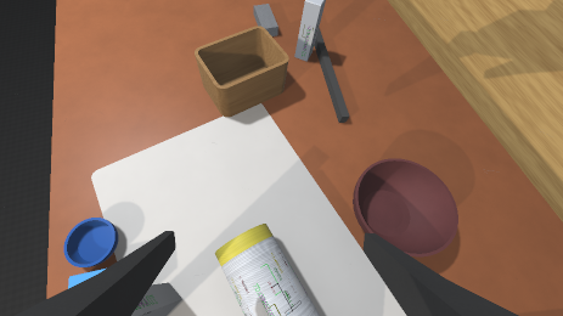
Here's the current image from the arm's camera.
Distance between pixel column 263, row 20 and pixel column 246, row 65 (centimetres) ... 10
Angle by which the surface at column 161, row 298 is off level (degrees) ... 90
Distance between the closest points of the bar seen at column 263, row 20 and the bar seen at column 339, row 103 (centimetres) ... 6
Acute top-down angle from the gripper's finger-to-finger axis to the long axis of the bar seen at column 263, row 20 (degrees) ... 75
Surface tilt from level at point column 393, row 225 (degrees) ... 1
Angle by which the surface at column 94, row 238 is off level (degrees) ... 0
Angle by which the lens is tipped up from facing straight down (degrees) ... 28
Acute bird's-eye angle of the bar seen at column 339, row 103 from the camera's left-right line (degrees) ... 80
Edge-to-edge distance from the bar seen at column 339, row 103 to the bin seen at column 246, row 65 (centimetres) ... 7
